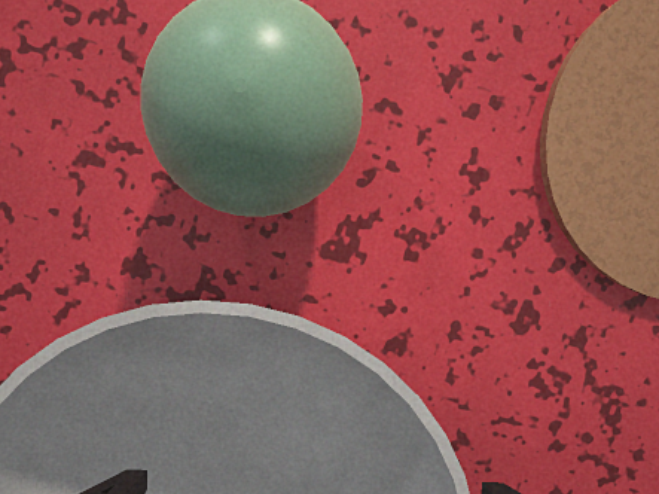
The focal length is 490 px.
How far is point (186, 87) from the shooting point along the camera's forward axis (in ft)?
0.315

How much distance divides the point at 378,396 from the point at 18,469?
3.95 inches

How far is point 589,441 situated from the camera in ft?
0.534

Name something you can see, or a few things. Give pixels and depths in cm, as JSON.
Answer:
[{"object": "ball", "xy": [252, 101], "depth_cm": 9.5}, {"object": "bowl", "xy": [210, 433], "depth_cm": 15.3}]

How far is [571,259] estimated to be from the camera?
0.512 feet

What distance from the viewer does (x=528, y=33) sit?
0.148 metres

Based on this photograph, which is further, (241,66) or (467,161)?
(467,161)

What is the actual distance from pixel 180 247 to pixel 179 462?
0.068 metres

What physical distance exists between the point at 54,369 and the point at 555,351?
0.147 metres

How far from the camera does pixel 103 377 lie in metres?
0.135

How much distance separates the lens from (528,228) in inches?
6.08

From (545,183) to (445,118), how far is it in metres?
0.037

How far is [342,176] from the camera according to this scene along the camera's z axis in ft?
0.492

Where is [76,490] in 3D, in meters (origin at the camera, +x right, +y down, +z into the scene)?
(-0.077, 0.074, 0.145)

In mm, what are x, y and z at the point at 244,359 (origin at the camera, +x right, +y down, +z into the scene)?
(-26, 34, 146)

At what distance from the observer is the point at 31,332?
0.495ft

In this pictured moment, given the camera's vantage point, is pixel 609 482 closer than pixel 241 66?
No
